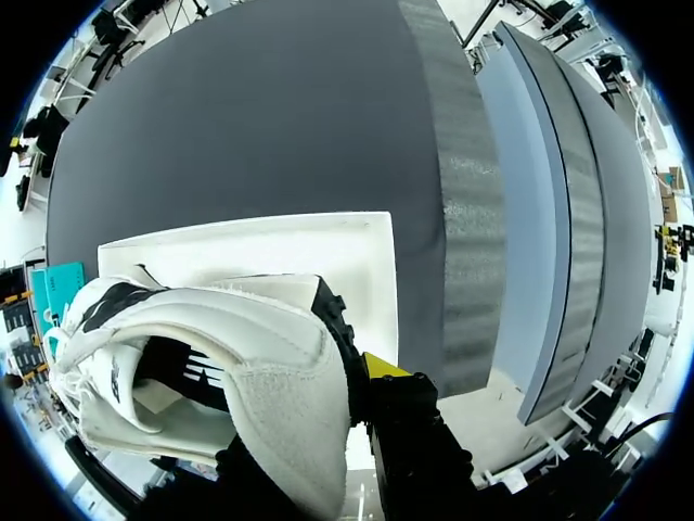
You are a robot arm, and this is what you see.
Checking: how far is point [334, 207] from my camera right now?
31 cm
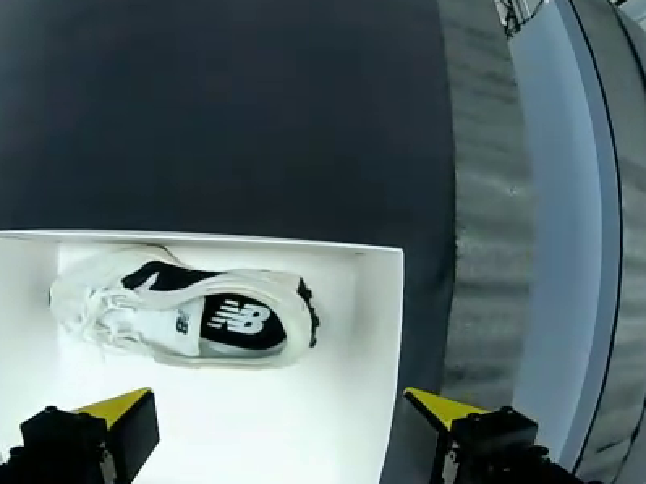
Checking: how far is the box floor at [253, 470] from my camera right now?
34 cm
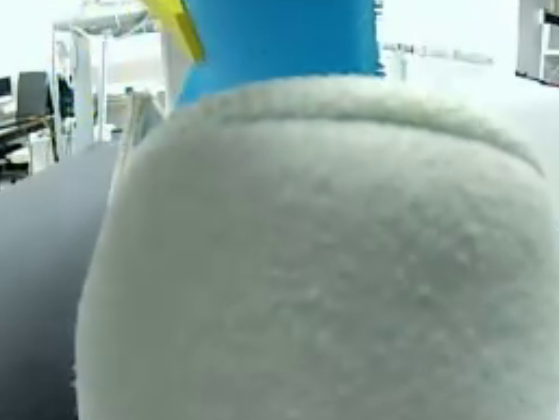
Checking: how far is the shoe at [325, 394] from my camera right now?
4 cm
